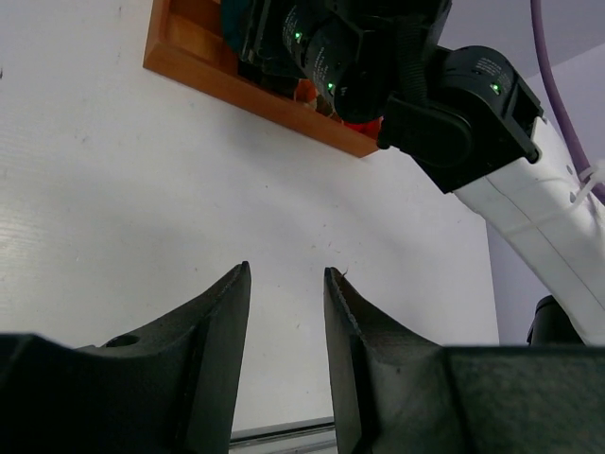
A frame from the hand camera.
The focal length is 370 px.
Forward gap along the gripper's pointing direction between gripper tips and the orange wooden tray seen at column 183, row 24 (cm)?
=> 38.3 cm
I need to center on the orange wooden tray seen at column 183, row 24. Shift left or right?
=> left
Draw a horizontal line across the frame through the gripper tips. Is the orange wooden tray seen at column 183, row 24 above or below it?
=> above
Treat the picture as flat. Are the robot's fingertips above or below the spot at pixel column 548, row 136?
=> below
